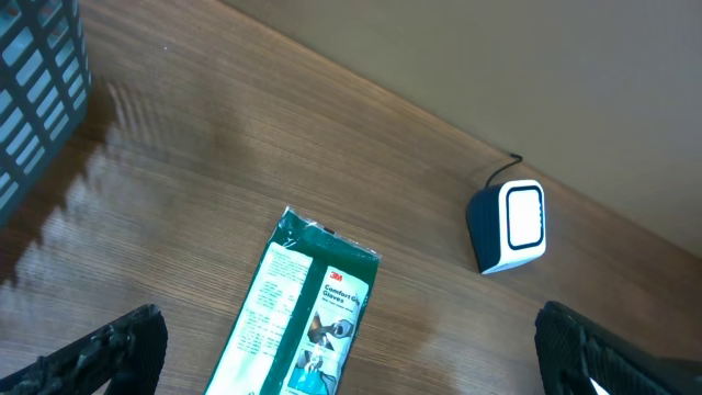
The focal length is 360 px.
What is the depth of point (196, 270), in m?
0.375
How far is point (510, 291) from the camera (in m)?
0.530
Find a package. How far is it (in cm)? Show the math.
Position in the image: (293, 334)
Edge pixels: (244, 299), (351, 344)
Apparent size = √((351 − 244)² + (344 − 299)²) = 116 px
Real size ≈ 12.8 cm
Distance = focal length × real size ÷ apparent size = 360 × 12.8 ÷ 116 = 39.7 cm
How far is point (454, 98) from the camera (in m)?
0.547
